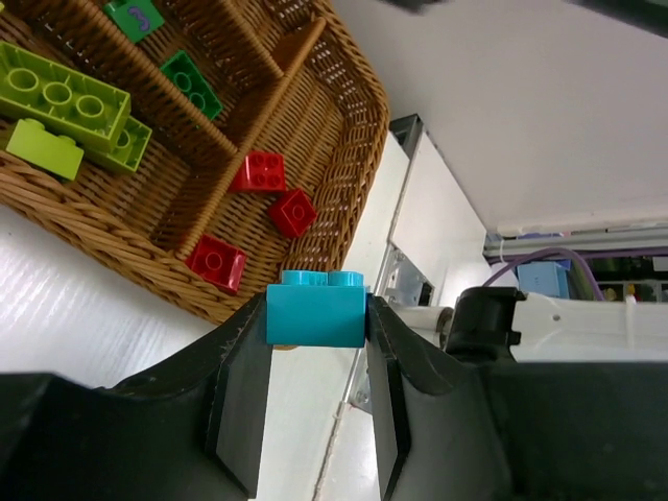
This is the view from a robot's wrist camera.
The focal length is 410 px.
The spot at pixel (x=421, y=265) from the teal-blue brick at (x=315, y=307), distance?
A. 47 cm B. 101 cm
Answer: A
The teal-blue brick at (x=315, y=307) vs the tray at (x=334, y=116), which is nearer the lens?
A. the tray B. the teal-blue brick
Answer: B
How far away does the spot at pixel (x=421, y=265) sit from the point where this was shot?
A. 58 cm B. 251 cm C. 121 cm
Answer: A
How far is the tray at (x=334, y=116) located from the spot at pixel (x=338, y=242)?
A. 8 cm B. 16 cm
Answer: B
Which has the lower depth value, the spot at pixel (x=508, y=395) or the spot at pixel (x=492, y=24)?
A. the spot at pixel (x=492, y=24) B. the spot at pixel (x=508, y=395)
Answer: B
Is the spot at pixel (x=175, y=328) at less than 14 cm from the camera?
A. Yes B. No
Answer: B
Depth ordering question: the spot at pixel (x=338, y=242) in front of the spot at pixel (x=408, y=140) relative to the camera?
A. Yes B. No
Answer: A
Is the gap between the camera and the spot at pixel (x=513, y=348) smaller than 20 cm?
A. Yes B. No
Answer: B
